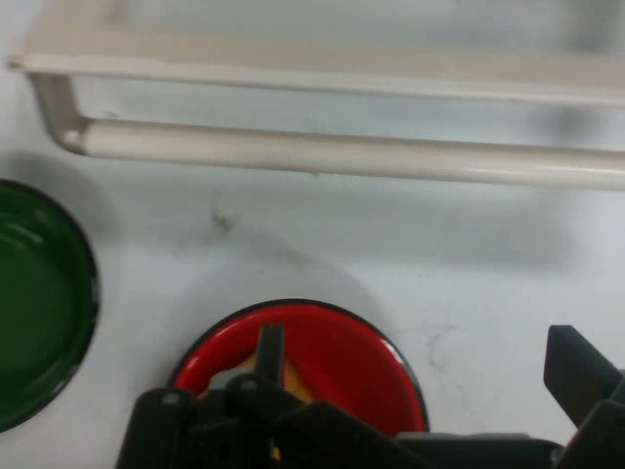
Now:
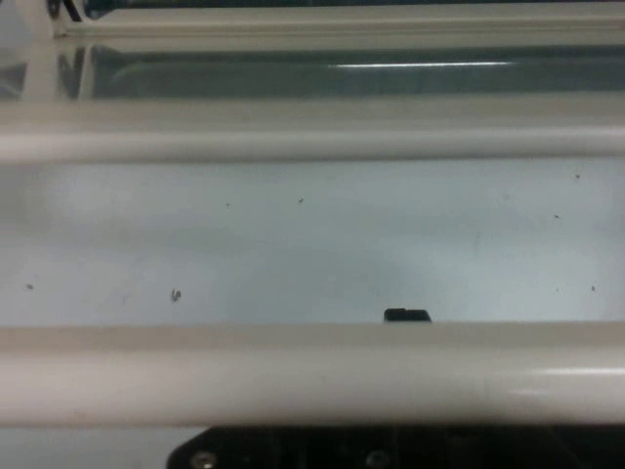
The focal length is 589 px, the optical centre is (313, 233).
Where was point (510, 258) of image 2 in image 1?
[449, 46]
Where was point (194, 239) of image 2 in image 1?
[222, 14]
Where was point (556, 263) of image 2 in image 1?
[481, 51]
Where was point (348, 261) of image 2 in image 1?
[333, 39]
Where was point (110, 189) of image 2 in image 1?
out of view
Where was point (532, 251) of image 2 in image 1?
[466, 42]
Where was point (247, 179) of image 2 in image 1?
out of view
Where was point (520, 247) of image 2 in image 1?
[459, 38]
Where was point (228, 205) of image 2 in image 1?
out of view
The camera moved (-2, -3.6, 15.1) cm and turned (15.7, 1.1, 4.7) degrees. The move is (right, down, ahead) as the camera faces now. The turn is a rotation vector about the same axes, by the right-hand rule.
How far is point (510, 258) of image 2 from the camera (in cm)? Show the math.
Same point in image 1: (449, 46)
Lens distortion: small
With the camera's turn undone = (449, 46) rotated by (-15.7, -1.1, -4.7) degrees = (422, 204)
Parallax in x = 422 − 510 = -88 px
Pixels from centre = 422 − 313 = 109 px
Depth = (focal length × move right − pixels from centre × move ahead) / parallax = (589 × (-2) − 109 × 15.1) / (-88) = (-1178 − 1645.9) / (-88) = -2823.9 / (-88) = 32.1 cm
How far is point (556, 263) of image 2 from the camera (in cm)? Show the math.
Same point in image 1: (481, 51)
Lens distortion: small
With the camera's turn undone = (481, 51) rotated by (-15.7, -1.1, -4.7) degrees = (453, 206)
Parallax in x = 453 − 556 = -103 px
Pixels from centre = 453 − 313 = 140 px
Depth = (focal length × move right − pixels from centre × move ahead) / parallax = (589 × (-2) − 140 × 15.1) / (-103) = (-1178 − 2114) / (-103) = -3292 / (-103) = 32.0 cm
